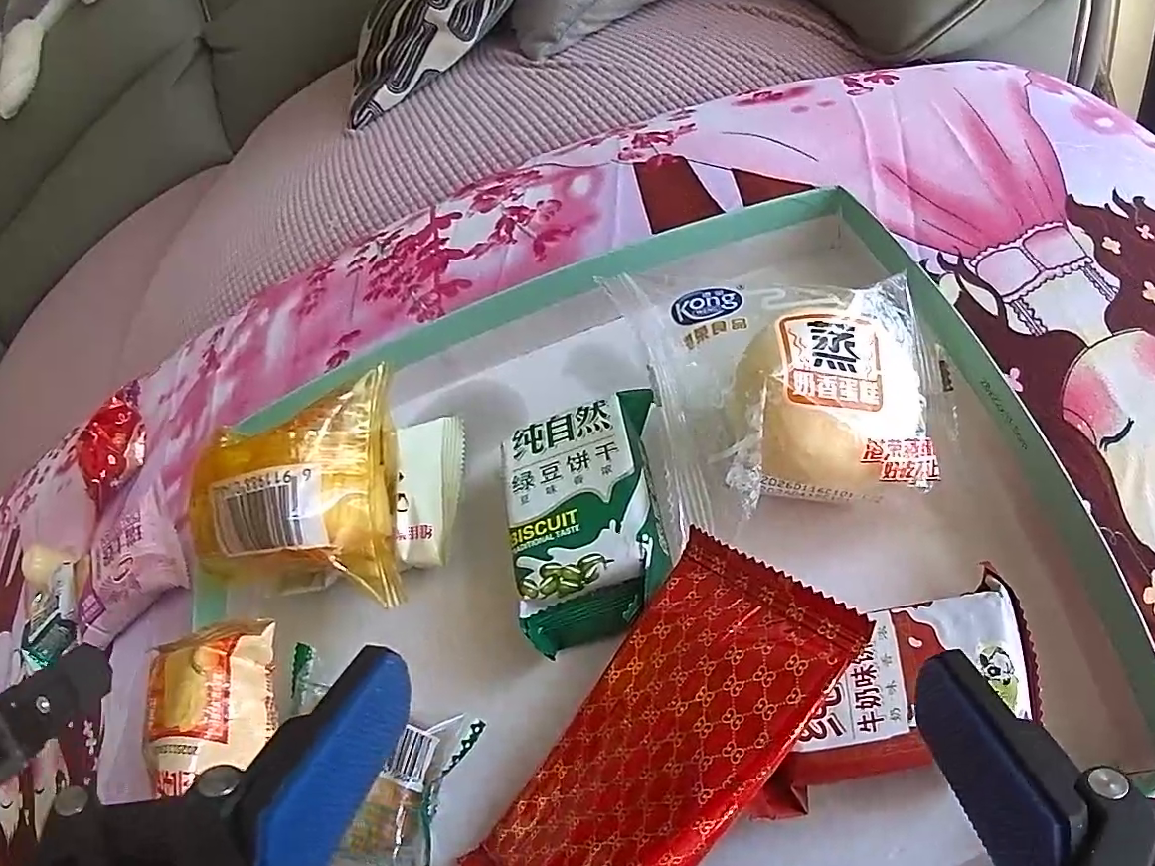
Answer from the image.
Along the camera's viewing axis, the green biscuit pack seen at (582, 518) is 0.167m out.
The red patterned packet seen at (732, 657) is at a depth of 0.133m.
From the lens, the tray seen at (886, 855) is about 0.129m away.
